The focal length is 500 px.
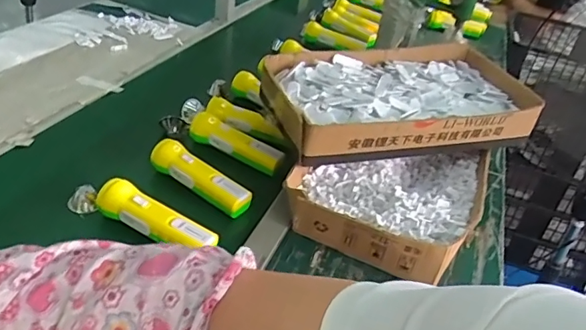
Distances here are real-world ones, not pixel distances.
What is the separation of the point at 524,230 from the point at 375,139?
1.164 meters

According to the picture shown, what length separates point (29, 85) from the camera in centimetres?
95.7

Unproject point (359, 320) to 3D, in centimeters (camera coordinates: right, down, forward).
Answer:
(4.2, 9.8, 31.1)

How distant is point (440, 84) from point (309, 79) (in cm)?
23.5

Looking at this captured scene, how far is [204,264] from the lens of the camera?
386 mm

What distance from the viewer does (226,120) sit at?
87.5 centimetres

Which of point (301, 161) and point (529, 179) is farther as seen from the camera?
point (529, 179)

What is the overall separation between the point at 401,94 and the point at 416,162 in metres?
0.116

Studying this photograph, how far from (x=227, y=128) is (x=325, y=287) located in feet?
1.675

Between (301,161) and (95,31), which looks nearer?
(301,161)

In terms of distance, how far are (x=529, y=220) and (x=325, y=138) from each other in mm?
1206

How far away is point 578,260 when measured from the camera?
161.8 centimetres

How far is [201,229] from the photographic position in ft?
2.090

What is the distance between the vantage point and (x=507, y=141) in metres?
0.784

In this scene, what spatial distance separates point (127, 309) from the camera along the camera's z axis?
0.368 meters

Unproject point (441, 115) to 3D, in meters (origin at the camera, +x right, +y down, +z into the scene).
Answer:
(0.235, -0.078, 0.780)

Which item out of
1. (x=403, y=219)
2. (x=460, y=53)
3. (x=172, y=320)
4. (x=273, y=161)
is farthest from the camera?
(x=460, y=53)

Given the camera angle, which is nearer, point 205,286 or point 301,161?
point 205,286

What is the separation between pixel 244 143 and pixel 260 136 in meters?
0.068

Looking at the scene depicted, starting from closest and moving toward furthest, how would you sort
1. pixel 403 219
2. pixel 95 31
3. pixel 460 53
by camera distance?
pixel 403 219, pixel 460 53, pixel 95 31

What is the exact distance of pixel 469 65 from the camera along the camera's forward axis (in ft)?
2.995

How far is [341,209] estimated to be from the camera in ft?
2.203

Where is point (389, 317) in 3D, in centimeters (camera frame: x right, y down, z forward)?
(6.0, 9.5, 30.9)
